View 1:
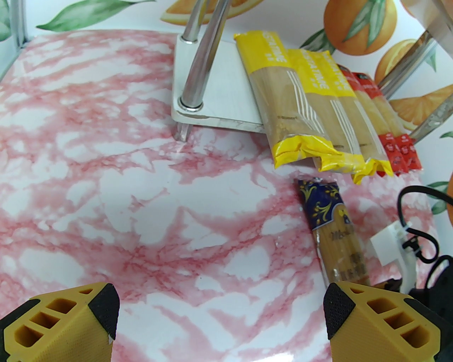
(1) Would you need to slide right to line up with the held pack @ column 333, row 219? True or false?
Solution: true
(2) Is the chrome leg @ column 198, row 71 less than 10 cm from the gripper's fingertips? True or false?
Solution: false
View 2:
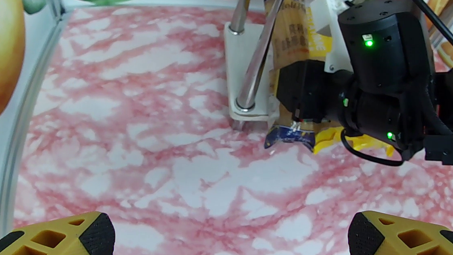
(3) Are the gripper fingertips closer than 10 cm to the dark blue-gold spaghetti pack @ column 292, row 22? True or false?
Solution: false
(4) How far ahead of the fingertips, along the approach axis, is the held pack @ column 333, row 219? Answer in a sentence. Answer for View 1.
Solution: Counting only the direction the gripper points, the held pack @ column 333, row 219 is ahead of the jaw tips by 17.9 cm.
